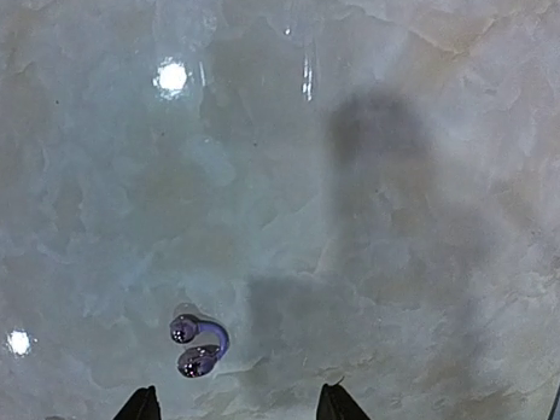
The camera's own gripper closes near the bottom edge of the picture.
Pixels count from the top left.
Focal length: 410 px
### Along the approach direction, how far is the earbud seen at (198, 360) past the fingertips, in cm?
8.0 cm.

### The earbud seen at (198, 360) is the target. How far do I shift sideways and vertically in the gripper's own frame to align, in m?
Left 0.018 m, down 0.069 m.

